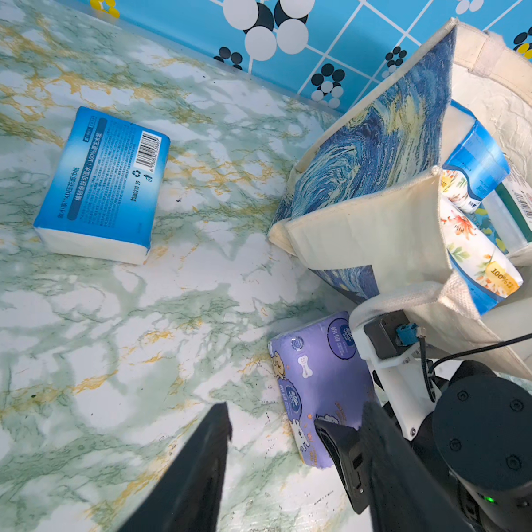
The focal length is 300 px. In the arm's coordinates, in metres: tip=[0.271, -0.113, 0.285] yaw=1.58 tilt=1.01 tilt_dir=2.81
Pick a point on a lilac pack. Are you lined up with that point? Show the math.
Lilac pack: at (318, 364)
Spot straight below the gripper: (167, 409)
Offset right in the image ≈ 0.148 m
Offset up in the image ≈ 0.045 m
Image right, in the arm's axes = (cos(yaw), sin(yaw)) = (cos(1.58), sin(1.58)) = (-0.009, 1.000)
Image up, in the arm's axes = (-sin(yaw), cos(yaw)) = (-1.000, -0.009)
Move = offset right × image right + offset up × image up = 0.148 × (-0.009, 1.000) + 0.045 × (-1.000, -0.009) = (-0.046, 0.148) m
Target = tip + move = (0.271, -0.113) + (-0.046, 0.148) = (0.225, 0.035) m
Distance to move = √((-0.046)² + 0.148²) = 0.155 m
Lined up (within 0.02 m)? 0.155 ≥ 0.02, so no
